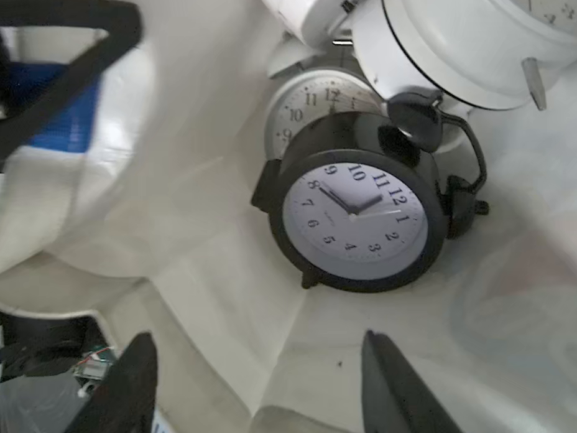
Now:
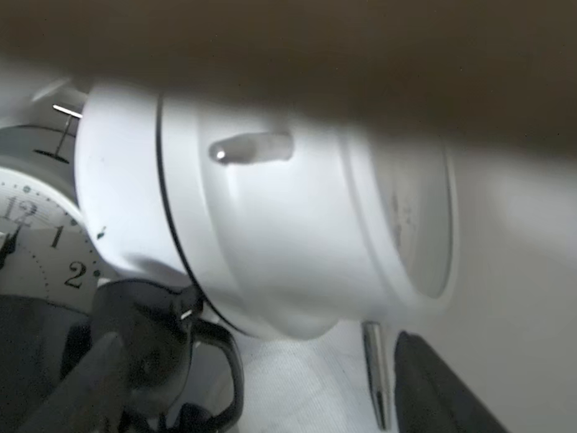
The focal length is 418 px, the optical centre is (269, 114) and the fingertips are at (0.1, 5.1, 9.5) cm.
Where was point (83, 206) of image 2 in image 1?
[364, 71]
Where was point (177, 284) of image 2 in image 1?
[426, 92]
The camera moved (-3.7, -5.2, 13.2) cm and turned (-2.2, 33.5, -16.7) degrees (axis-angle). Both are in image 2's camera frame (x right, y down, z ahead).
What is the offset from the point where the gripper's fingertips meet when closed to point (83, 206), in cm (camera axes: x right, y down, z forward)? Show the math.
In image 1: (364, 71)
Lens distortion: small, but non-square pixels can throw off triangulation
Depth by eye ≈ 13.6 cm
Right of the camera ≈ -6.0 cm
Down from the camera ≈ 2.8 cm
From the fingertips = (right, down, depth) - fingertips = (-6.0, 2.8, 13.6) - (0.1, 5.1, 9.5) = (-6.1, -2.3, 4.1) cm
Would the fingertips close on that exact spot? no
